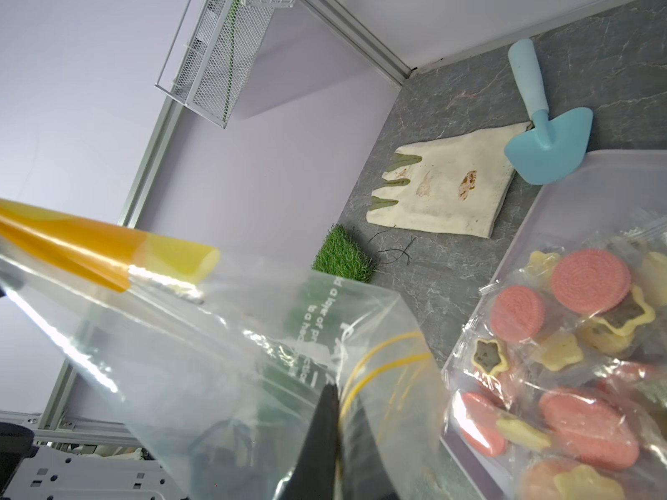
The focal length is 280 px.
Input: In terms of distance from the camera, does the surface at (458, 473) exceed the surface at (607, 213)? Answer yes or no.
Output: yes
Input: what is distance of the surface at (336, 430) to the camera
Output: 75 mm
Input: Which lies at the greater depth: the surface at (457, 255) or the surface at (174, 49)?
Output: the surface at (174, 49)
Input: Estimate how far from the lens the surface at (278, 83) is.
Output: 578 mm
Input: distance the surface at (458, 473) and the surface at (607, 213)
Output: 237 mm
